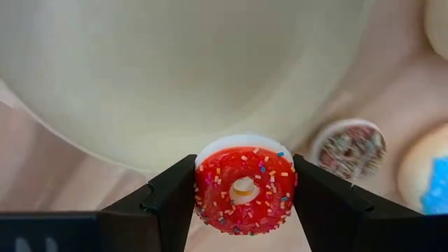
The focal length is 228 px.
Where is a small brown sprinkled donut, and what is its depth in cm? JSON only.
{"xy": [350, 148], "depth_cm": 15.4}
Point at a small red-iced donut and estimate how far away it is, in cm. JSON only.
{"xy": [244, 188], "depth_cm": 9.8}
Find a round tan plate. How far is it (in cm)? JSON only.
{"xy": [175, 70], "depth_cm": 14.4}
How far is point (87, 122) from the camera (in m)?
0.150
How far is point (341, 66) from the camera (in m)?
0.148
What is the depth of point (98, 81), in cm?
14.4
